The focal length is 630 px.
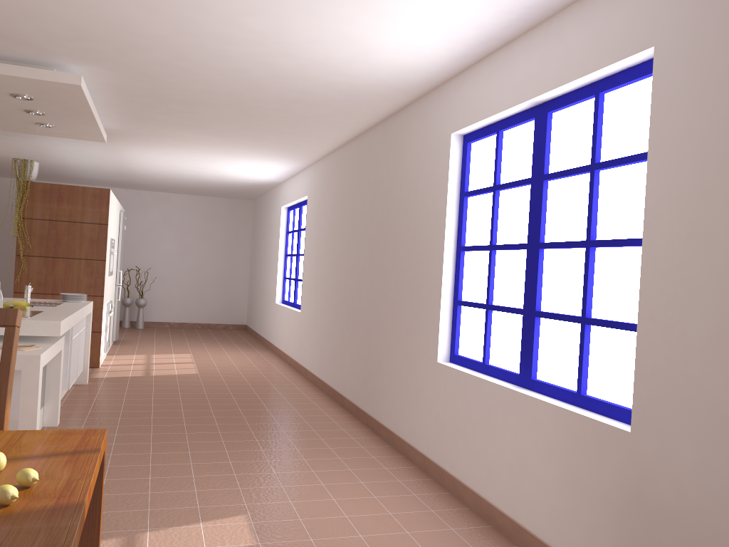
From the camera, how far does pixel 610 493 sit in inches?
95.3

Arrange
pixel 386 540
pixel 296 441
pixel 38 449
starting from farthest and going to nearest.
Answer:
pixel 296 441
pixel 386 540
pixel 38 449

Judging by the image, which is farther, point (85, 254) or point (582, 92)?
point (85, 254)

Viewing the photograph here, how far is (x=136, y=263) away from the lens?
38.0 ft

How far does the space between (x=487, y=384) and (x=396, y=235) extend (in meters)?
1.71

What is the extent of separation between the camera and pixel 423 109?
14.4 ft

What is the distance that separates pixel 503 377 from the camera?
11.0 feet

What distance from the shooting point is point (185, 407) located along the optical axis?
17.7 ft

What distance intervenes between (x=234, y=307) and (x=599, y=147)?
10.1 meters

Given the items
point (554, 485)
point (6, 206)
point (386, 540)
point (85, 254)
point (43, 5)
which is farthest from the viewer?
point (6, 206)

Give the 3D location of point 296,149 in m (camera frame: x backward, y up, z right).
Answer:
(-6.71, 1.31, -0.72)

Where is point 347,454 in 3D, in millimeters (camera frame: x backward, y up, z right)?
(-4283, -1229, -113)

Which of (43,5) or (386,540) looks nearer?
(386,540)

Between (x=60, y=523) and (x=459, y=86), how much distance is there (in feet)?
11.0

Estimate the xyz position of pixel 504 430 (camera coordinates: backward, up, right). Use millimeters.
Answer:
(-3165, -787, 701)

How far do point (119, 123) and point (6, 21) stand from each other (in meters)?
2.47

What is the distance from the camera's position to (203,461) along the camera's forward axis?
3.95 metres

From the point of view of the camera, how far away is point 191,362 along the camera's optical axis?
7849 mm

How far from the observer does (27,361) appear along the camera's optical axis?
12.0ft

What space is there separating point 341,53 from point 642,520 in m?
2.80

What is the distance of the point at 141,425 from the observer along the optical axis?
186 inches

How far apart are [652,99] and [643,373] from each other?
3.30ft

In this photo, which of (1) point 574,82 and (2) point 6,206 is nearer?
(1) point 574,82
